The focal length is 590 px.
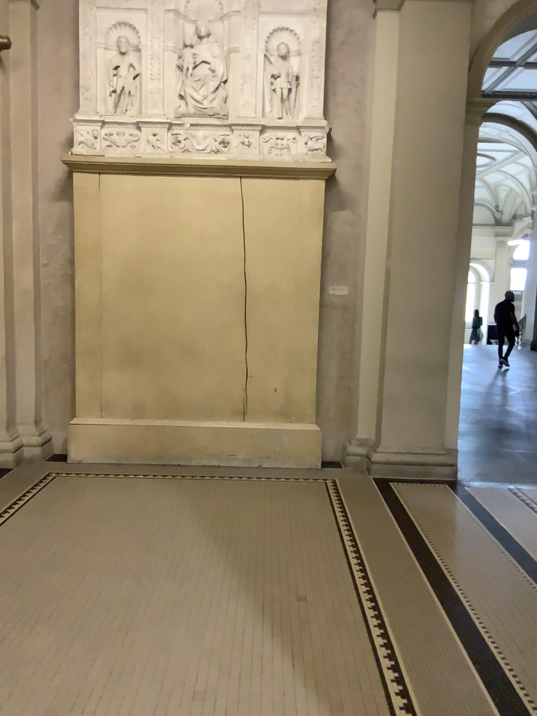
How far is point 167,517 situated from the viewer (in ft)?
13.2

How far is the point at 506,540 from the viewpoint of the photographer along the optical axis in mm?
3775

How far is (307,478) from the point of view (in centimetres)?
493

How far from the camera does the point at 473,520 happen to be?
4.12 metres

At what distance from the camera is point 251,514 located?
4.12m

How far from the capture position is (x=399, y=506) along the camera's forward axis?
4.35m

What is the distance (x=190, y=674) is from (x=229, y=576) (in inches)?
32.6

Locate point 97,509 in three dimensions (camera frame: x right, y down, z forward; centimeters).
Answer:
(-118, 111, 413)

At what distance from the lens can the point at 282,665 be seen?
250 centimetres

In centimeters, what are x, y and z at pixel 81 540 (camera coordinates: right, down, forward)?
(-114, 116, 363)

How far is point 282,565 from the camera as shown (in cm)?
340

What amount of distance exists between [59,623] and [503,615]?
7.01 feet

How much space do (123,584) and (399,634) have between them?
142 cm

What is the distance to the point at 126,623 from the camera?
277 centimetres

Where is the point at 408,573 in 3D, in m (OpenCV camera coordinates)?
(0.79, 1.25, 3.32)
